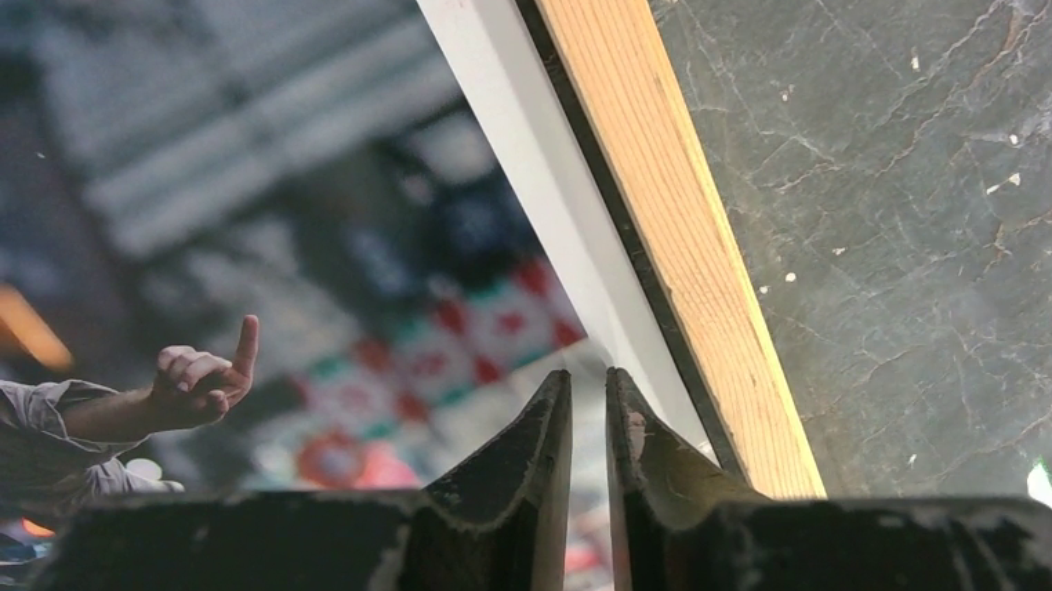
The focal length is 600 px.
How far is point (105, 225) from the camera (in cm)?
12.1
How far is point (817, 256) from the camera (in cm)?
15.1
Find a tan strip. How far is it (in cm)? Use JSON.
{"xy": [595, 8], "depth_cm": 11.2}
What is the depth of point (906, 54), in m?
0.13
